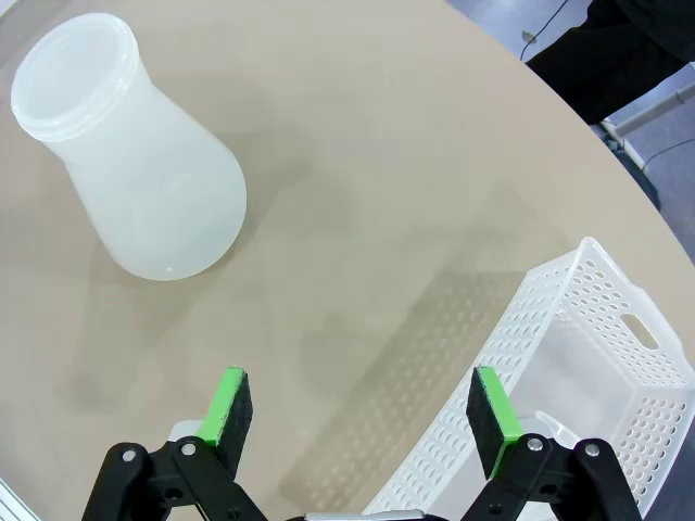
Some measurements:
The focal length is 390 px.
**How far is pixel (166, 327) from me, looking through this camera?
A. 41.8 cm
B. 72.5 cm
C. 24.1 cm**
C. 24.1 cm

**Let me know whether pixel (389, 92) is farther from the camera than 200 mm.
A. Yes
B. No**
A. Yes

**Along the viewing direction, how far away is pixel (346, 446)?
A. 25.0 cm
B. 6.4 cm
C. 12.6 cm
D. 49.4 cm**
A. 25.0 cm

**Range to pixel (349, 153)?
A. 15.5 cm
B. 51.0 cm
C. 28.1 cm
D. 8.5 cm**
C. 28.1 cm

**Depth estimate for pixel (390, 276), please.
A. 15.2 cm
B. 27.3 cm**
B. 27.3 cm

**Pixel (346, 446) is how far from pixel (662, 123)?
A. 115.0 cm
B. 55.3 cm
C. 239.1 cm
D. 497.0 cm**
C. 239.1 cm

